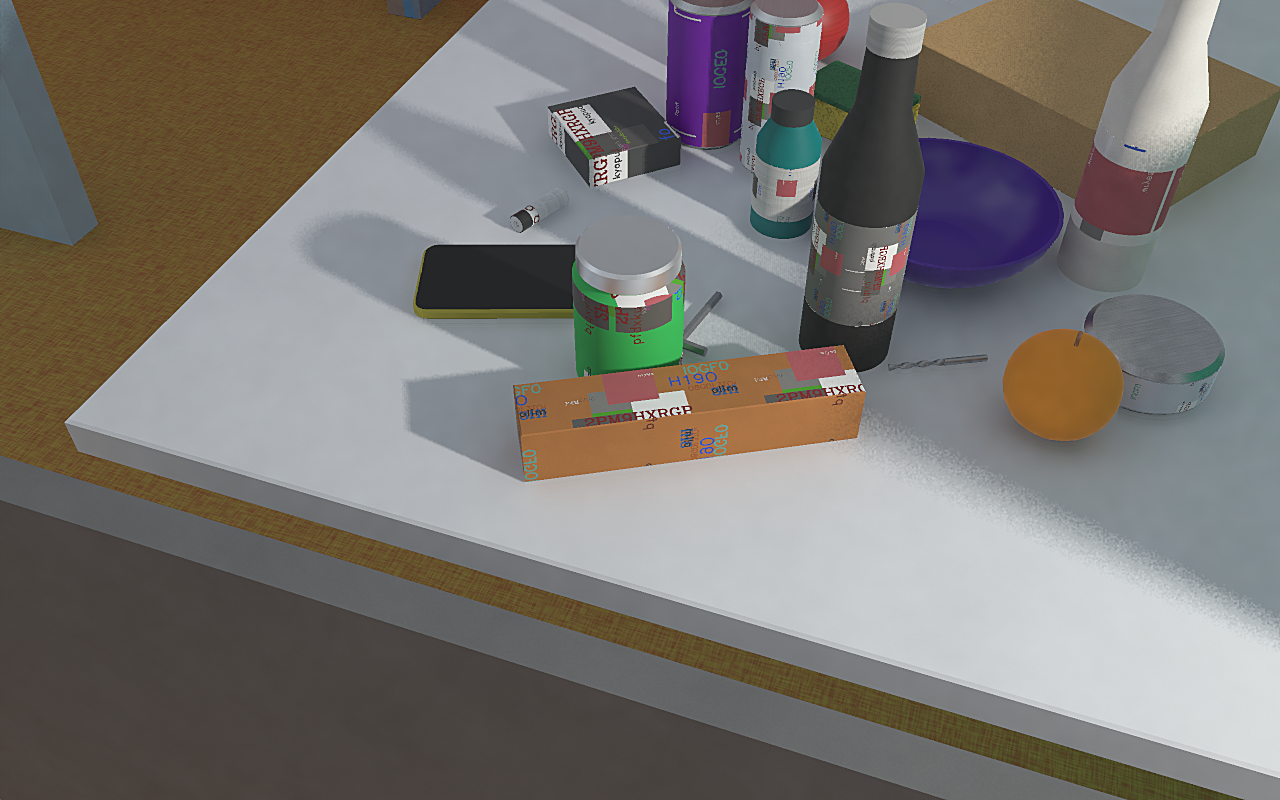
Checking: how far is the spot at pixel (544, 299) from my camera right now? 79.7cm.
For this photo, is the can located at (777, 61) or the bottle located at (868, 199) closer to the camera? The bottle.
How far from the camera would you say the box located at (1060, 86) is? 90.5cm.
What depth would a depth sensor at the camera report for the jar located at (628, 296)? 67.5cm.
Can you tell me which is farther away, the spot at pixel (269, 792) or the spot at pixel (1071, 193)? The spot at pixel (1071, 193).
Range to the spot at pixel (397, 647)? 43.9cm.
